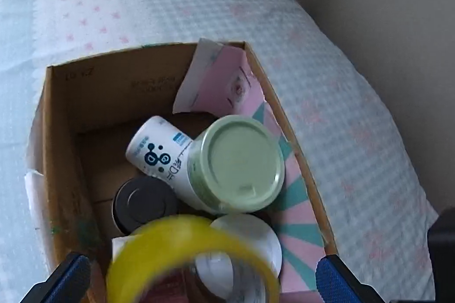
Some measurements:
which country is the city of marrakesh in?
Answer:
morocco
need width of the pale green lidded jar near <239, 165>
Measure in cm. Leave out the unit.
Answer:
7.3
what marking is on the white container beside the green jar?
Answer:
it has a dark blue design of joined dots, with some writing next to it.
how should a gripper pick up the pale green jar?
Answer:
grip it firmly around its sides
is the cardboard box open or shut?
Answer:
the cardboard box is open at the top.
